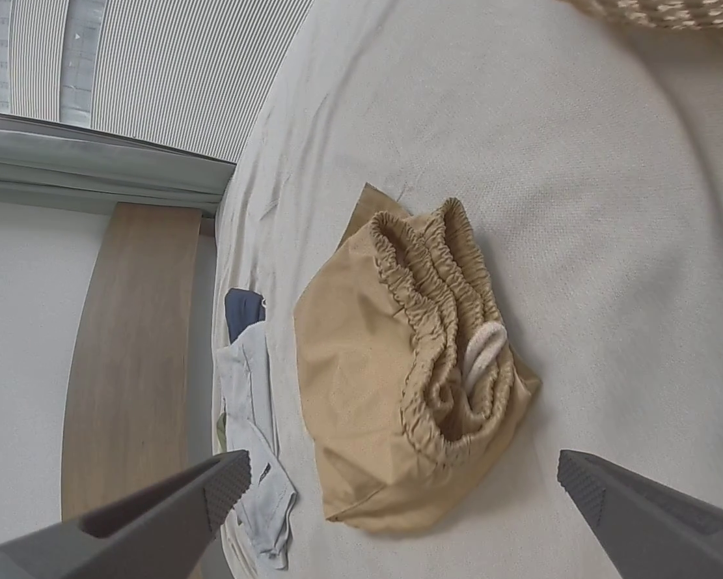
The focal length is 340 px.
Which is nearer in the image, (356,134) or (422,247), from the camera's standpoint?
(422,247)

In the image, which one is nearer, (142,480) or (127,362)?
(142,480)

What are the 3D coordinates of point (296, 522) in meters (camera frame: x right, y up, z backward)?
(-0.100, -0.330, -0.427)

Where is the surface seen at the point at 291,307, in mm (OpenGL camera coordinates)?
(-108, -28, -516)

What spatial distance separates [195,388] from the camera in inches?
41.55

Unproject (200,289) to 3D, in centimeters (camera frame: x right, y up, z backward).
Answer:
(-62.5, 0.0, -125.9)

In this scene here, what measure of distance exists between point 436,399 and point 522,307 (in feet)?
0.24

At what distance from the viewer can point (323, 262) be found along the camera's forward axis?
1.428 feet

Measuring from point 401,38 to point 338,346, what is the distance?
0.35 metres

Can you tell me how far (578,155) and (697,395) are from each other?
135 mm

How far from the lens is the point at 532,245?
7.08 inches

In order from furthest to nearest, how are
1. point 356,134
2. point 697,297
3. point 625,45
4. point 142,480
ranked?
1. point 142,480
2. point 356,134
3. point 625,45
4. point 697,297

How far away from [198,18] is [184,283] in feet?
3.11

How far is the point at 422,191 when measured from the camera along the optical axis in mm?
277

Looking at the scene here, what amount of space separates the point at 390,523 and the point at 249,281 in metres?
0.61

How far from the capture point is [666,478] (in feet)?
0.33

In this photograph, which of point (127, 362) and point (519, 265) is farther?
point (127, 362)

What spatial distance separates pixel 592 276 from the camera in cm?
14.5

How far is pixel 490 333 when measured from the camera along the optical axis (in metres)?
0.18

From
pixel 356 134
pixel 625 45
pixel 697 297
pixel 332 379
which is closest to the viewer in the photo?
pixel 697 297

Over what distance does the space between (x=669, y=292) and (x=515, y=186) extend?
0.11 meters

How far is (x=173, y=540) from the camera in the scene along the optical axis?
5.8 centimetres

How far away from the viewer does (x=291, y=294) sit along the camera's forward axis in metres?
0.52
